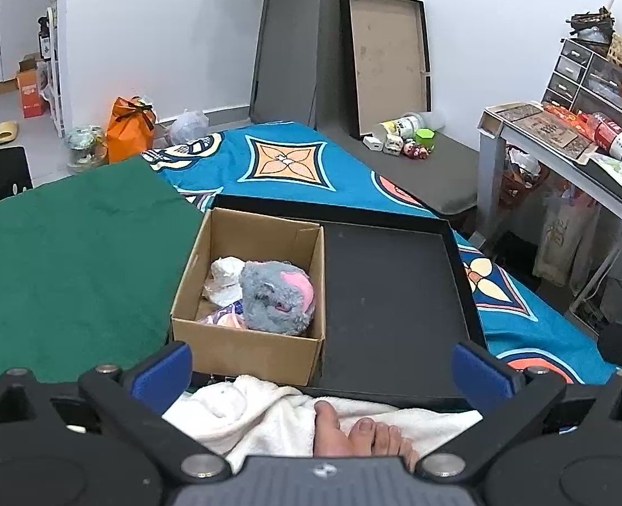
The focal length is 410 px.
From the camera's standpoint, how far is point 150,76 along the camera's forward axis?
152.6 centimetres

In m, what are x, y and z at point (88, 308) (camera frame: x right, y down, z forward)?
(-0.300, 0.075, 0.492)

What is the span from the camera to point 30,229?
57.5 centimetres

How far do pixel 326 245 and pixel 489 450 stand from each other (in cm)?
59.3

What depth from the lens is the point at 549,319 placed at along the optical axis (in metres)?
0.596

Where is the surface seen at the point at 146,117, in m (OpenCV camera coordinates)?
(-0.634, -0.516, 1.432)

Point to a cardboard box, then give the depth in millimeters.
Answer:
[241,348], 387 millimeters

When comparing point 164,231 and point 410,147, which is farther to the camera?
point 410,147

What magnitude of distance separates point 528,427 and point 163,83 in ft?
6.006

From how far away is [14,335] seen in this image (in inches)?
17.04

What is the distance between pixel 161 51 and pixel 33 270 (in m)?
1.313

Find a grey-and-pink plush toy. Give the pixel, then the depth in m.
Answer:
(277, 297), 0.422 m

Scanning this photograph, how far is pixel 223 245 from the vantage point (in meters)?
0.546

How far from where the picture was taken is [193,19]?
58.26 inches

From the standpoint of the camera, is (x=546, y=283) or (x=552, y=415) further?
(x=546, y=283)

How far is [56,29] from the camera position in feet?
4.137

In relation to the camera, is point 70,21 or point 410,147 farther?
point 70,21

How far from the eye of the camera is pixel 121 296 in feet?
1.699

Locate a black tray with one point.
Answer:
(384, 297)

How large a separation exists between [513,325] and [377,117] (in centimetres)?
70.7
